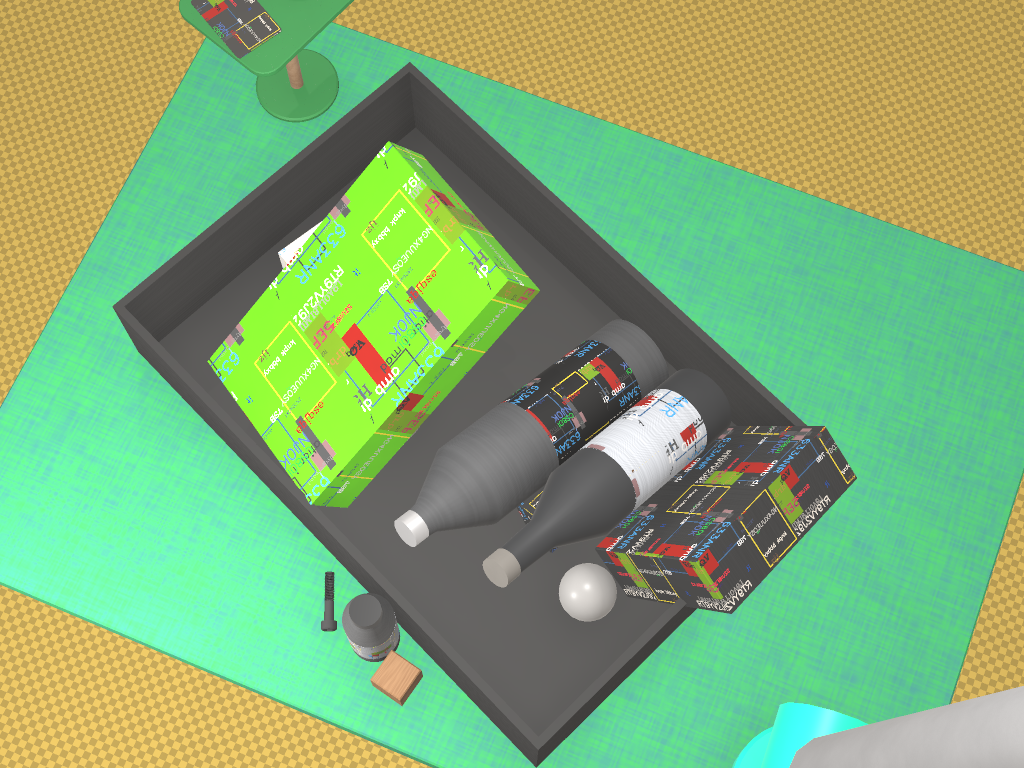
In the real scene, the box located at <370, 326> and the bolt located at <329, 604> are separated by 29 cm, point to point.
From the lens, the box located at <370, 326> is about 153 cm away.
The camera sees the ball located at <587, 592> at a depth of 158 cm.
By my estimate, the surface at <494, 347> is 173 cm from the camera.
